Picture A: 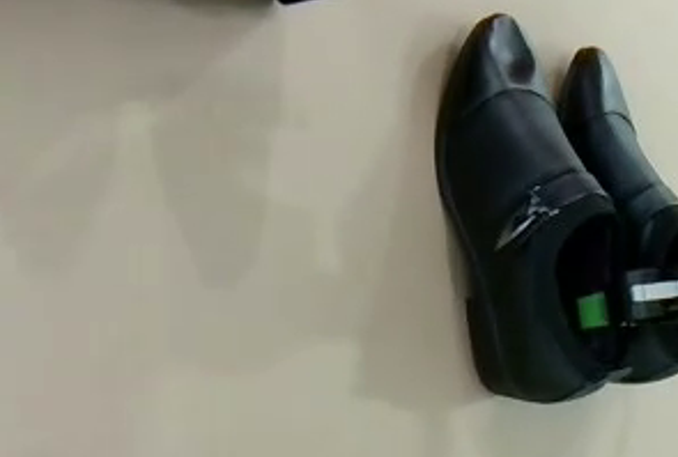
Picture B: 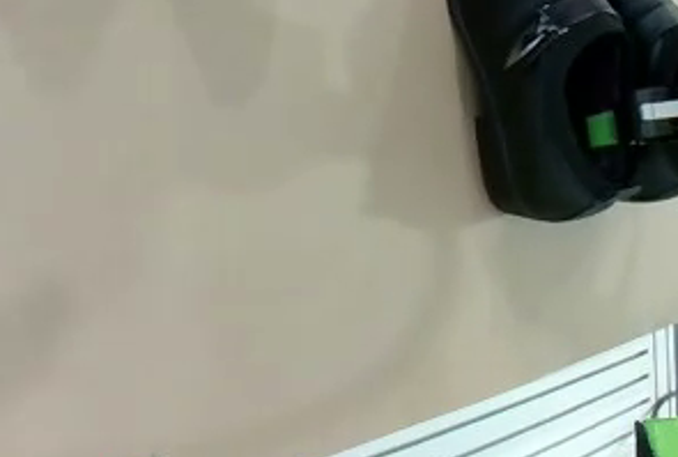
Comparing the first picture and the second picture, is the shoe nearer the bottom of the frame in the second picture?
No.
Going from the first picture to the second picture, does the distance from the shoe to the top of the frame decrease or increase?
Decrease.
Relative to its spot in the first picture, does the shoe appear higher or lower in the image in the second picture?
Higher.
